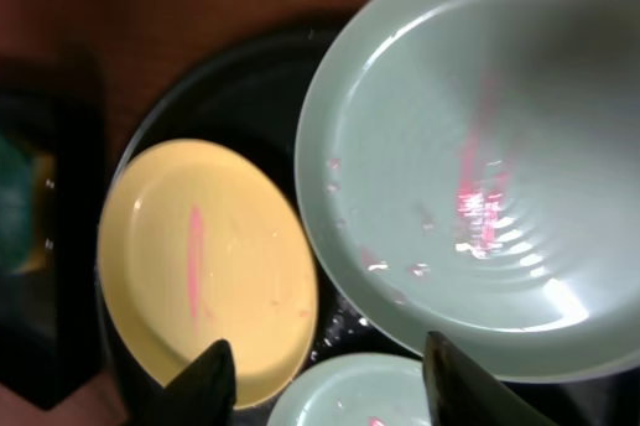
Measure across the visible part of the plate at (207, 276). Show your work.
Physical span ≈ 19.1 cm
Edge pixels: (155, 146), (258, 403)
Apparent span = sqrt((258 - 155)^2 + (403 - 146)^2) = 277 px
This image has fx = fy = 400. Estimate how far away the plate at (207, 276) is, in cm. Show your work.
Depth = focal length * physical span / apparent span = 400 * 19.1 / 277 = 27.6 cm
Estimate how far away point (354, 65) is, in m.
0.20
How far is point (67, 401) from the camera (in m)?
0.40
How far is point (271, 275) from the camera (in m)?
0.27
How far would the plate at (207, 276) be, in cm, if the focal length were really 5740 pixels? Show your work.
Depth = focal length * physical span / apparent span = 5740 * 19.1 / 277 = 395.8 cm
